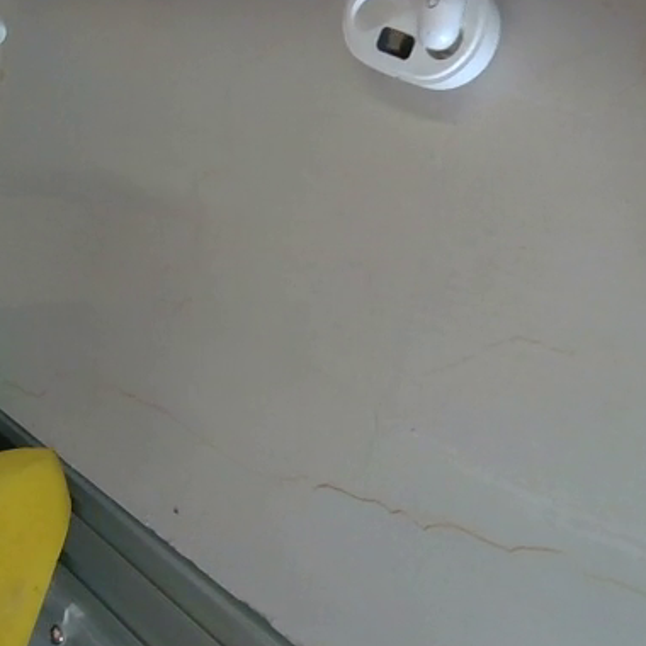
For the metal rail @ (x=102, y=585) to come late in a sideways sweep across the picture, which side should the sweep start on, left or right?
a. left
b. right
Answer:
b. right
In the camera image, if the gripper moves a little to the left, is it moving toward or away from the metal rail @ (x=102, y=585)?
a. away from
b. toward
Answer:
b. toward
